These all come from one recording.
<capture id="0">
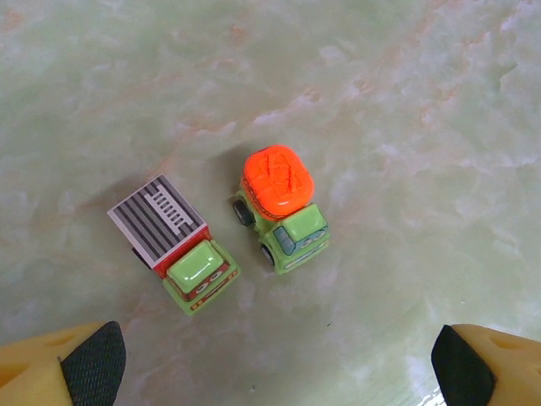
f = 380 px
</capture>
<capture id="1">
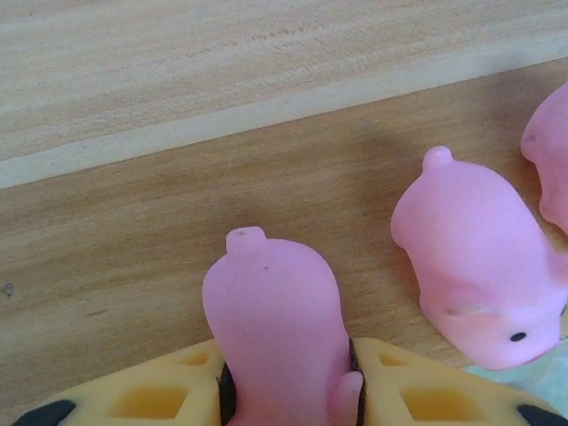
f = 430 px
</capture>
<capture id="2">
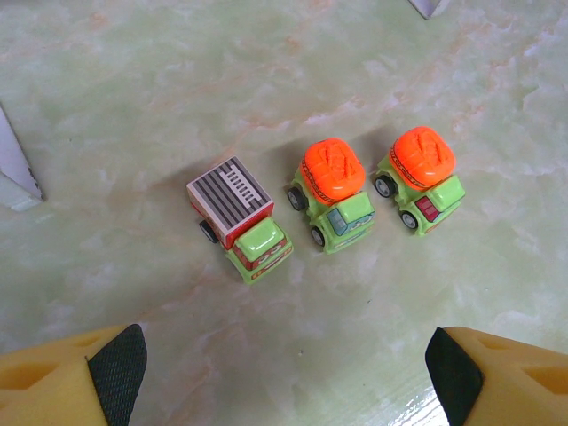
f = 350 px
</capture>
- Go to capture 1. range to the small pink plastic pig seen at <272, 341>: 74 mm.
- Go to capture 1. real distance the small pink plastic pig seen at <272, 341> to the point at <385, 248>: 52 mm.
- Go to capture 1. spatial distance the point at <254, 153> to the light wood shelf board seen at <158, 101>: 37 mm.
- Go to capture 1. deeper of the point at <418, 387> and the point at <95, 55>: The point at <95, 55>.
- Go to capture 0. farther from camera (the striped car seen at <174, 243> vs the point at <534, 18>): The point at <534, 18>.
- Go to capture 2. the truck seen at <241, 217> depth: 146 mm.
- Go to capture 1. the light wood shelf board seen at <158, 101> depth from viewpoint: 134 mm.
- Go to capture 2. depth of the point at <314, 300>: 175 mm.
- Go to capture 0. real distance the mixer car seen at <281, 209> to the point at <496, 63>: 181 mm.
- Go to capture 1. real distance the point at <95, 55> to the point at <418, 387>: 137 mm.
